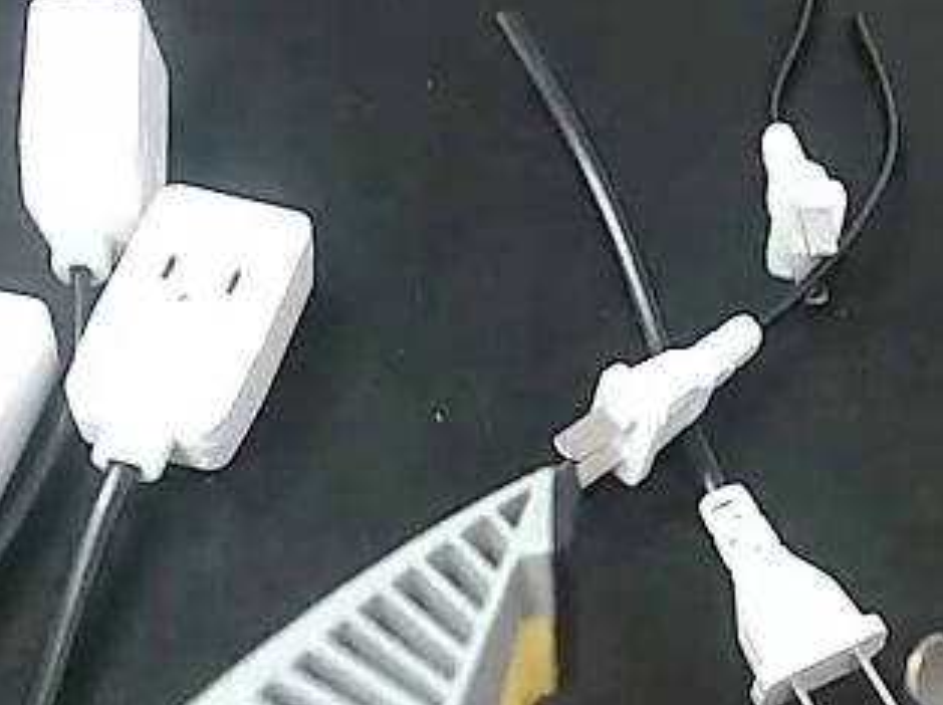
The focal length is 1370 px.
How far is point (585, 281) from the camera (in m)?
0.279
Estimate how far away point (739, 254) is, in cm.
29.0
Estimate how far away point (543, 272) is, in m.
0.278
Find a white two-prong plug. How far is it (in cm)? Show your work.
Location: (805, 637)
Edge pixels: (740, 636), (854, 605)
Span in the image = sqrt((854 - 740)^2 + (636 - 605)^2) = 118 px
Actual span: about 2.0 cm
Distance = focal length * actual span / span in the image = 1370 * 2.0 / 118 = 23.2 cm
